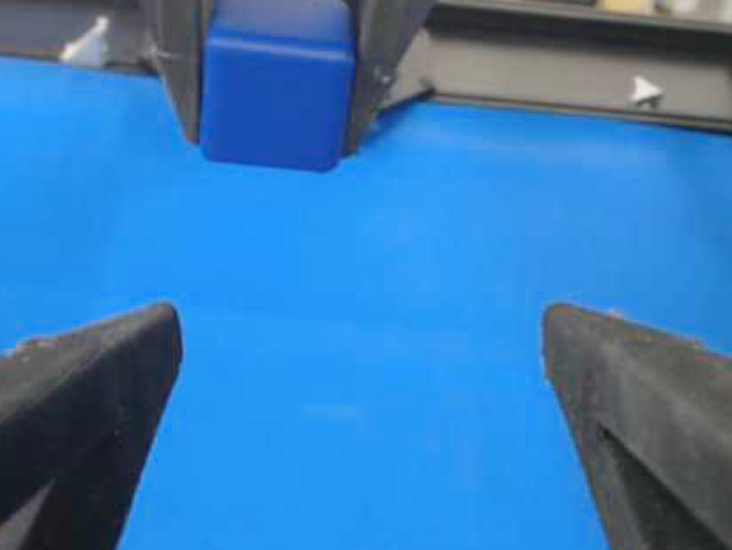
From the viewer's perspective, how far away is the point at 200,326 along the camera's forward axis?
0.577 meters

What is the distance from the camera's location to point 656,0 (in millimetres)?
2649

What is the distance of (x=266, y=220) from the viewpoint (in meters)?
0.657

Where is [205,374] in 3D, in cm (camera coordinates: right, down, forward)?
(-7.7, 4.7, 55.1)

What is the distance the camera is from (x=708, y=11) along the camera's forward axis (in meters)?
2.603

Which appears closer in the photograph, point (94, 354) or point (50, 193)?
point (94, 354)

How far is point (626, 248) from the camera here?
2.242ft

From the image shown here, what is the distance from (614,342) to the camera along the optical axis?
0.444ft

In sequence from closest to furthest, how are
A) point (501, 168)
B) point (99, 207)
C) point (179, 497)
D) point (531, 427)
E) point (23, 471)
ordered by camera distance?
point (23, 471) → point (179, 497) → point (531, 427) → point (99, 207) → point (501, 168)

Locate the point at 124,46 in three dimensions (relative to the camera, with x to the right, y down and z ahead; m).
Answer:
(-0.166, -0.157, 0.795)

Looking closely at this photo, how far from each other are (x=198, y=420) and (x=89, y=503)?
1.313 ft

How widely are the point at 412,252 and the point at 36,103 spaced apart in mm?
260

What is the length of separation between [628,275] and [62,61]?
0.393 m

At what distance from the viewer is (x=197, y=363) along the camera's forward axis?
55.6 cm

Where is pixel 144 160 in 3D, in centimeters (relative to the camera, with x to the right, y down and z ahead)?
(-13.2, -6.9, 68.8)

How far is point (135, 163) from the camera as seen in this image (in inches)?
26.96

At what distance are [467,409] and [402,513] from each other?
77mm

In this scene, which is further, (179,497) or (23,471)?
(179,497)

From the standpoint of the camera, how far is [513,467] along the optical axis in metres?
0.530

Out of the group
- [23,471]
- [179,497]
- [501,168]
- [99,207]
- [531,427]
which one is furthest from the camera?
[501,168]

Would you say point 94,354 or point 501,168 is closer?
point 94,354

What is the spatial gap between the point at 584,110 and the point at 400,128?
135 mm

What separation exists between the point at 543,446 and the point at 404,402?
0.070 m
